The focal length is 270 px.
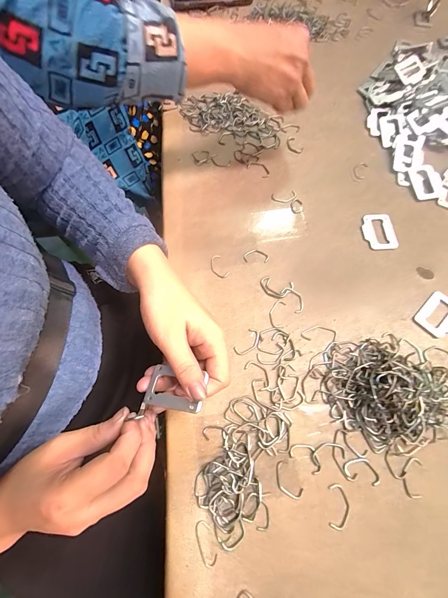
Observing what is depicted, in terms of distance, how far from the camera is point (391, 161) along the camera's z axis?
40.8cm

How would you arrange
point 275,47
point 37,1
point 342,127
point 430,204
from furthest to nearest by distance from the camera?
1. point 342,127
2. point 430,204
3. point 275,47
4. point 37,1

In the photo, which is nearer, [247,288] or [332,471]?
[332,471]

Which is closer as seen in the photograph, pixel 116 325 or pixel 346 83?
pixel 116 325

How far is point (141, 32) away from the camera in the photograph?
0.791 feet

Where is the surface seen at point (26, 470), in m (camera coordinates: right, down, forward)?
(-0.142, 0.123, 0.197)

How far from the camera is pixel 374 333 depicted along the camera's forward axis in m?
0.309

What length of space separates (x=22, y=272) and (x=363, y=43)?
0.710 meters

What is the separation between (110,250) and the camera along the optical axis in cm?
25.4

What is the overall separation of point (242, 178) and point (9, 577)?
0.530 meters

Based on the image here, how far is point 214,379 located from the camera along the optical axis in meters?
0.223

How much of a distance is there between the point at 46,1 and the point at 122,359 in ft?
1.119

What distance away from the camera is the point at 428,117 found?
40.3cm

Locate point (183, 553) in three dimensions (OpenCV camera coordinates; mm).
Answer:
(-35, 220, 236)

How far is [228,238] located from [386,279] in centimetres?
20.1

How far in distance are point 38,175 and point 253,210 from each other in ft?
0.799

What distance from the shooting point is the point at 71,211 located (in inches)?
10.63

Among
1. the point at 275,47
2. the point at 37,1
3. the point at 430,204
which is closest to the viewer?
the point at 37,1

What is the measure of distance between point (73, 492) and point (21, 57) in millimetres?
343

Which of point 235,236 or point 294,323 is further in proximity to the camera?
point 235,236

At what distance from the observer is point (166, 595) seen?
9.05 inches

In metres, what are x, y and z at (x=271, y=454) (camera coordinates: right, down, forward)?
(0.046, 0.150, 0.265)

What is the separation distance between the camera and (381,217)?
1.203 feet
